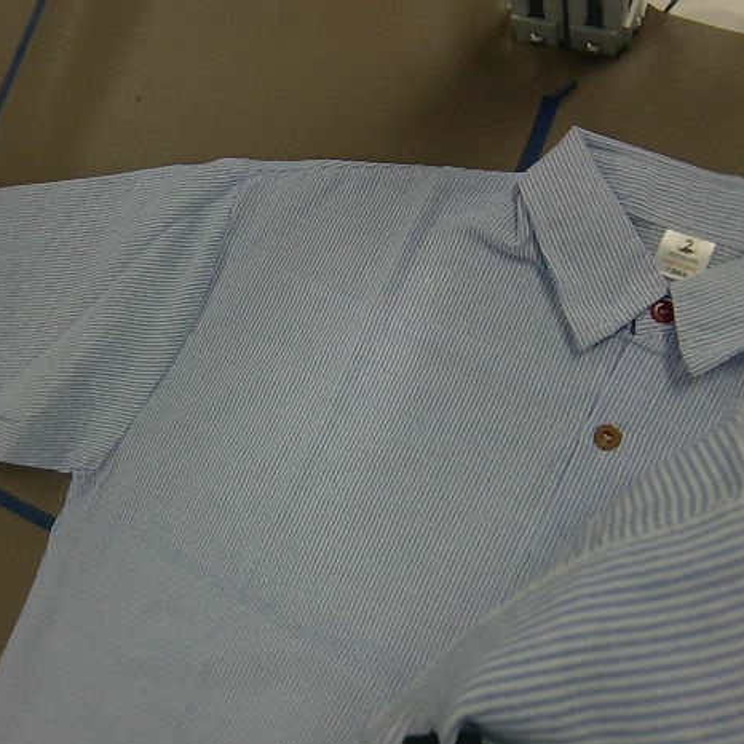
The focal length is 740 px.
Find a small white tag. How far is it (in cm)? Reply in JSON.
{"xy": [684, 254], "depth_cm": 38.5}
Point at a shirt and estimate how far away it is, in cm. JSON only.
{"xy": [321, 383], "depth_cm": 42.9}
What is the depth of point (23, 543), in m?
0.472
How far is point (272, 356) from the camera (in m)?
0.442
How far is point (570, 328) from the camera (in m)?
0.395
